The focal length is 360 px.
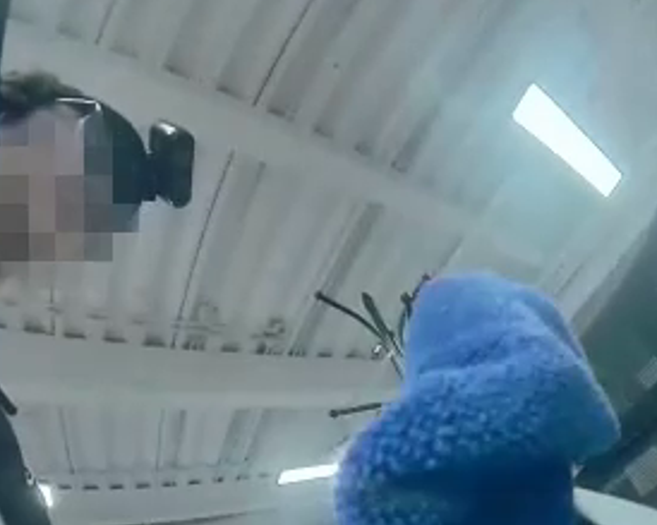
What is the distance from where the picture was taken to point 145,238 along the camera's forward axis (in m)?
1.862

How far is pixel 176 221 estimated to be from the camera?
185.9 centimetres

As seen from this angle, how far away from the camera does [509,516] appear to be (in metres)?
0.051

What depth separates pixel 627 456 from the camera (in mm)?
254

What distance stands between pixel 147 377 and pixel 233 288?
2.277ft

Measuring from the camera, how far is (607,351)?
30.4 centimetres

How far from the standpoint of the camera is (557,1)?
1.503 meters

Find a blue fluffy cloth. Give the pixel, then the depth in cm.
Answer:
(463, 495), 5.4 cm

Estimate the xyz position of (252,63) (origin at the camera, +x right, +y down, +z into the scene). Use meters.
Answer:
(-0.357, -0.823, 1.541)

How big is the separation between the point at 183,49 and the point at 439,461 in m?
1.755

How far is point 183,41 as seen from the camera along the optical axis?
1.423 m

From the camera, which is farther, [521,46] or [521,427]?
[521,46]

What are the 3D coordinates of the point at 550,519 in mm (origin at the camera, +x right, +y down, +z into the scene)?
(38, 49, 49)

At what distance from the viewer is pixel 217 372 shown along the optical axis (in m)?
2.293

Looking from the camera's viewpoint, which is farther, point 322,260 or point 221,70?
point 322,260

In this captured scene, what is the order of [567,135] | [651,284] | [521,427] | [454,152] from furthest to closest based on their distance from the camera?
[454,152]
[567,135]
[651,284]
[521,427]

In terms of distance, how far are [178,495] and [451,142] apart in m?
3.698

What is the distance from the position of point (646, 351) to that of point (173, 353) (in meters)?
2.388
